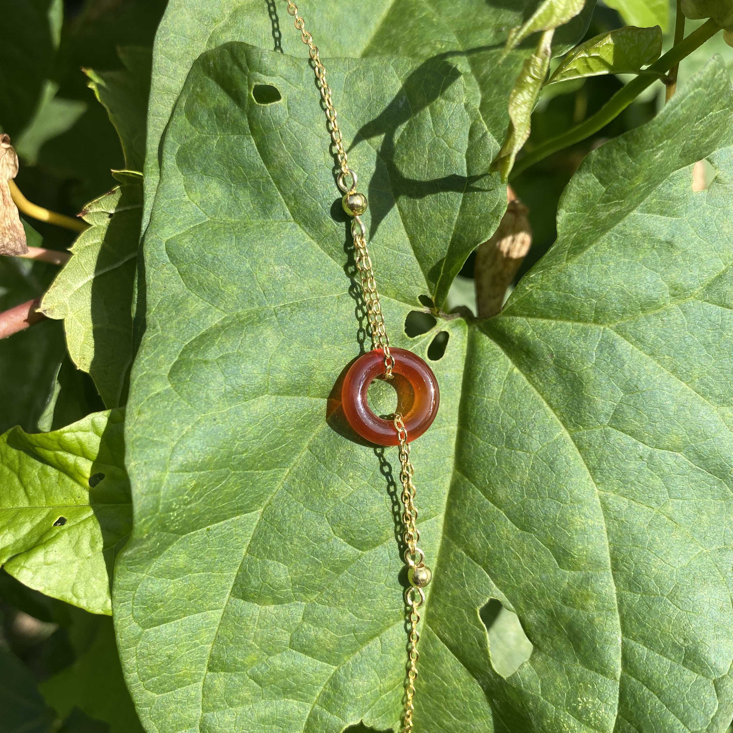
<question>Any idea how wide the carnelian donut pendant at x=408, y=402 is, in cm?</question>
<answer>1.4</answer>
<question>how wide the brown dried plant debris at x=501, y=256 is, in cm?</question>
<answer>0.7</answer>
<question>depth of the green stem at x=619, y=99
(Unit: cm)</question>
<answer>15.8</answer>
